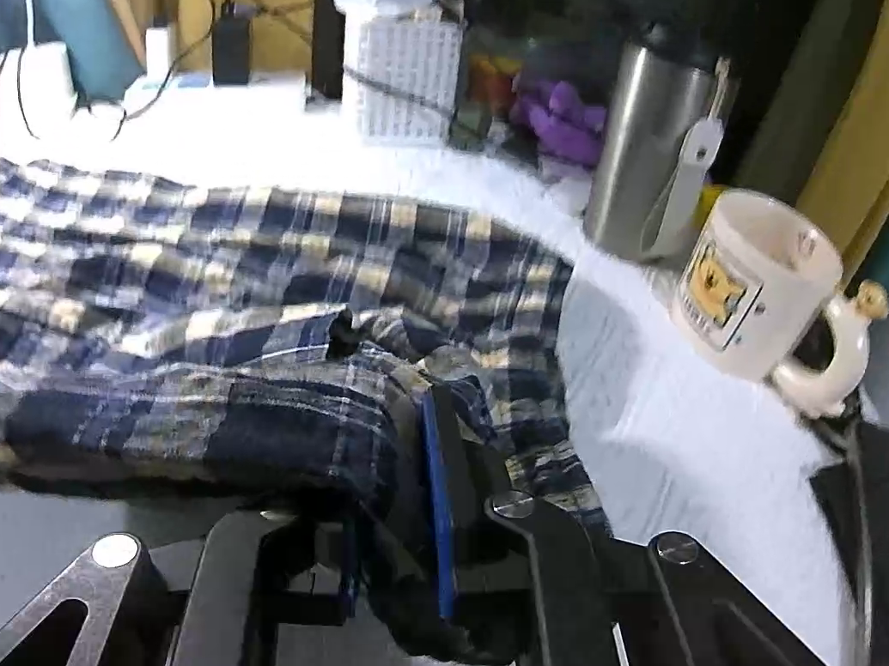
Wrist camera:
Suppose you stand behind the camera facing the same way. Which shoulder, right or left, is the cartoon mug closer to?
right

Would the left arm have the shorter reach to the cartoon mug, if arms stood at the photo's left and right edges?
no

